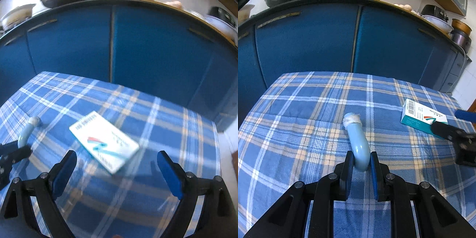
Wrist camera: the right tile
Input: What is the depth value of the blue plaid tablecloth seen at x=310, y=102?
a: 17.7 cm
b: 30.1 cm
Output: a: 17.7 cm
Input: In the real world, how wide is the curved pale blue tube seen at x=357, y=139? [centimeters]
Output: 1.8 cm
